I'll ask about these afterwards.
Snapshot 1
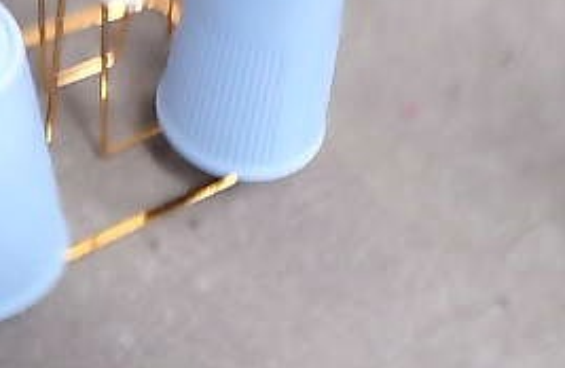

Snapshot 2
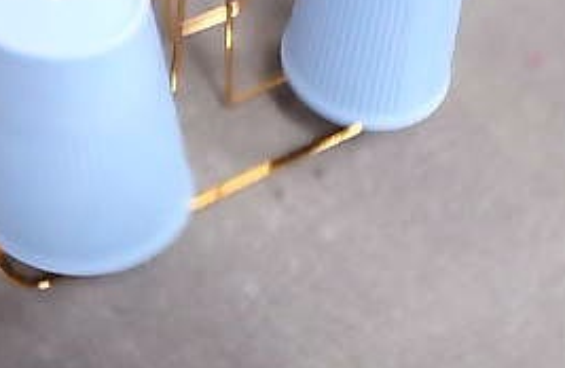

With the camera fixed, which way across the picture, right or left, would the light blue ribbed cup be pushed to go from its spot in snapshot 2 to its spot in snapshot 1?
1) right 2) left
2
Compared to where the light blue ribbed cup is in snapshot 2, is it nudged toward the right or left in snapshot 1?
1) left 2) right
1
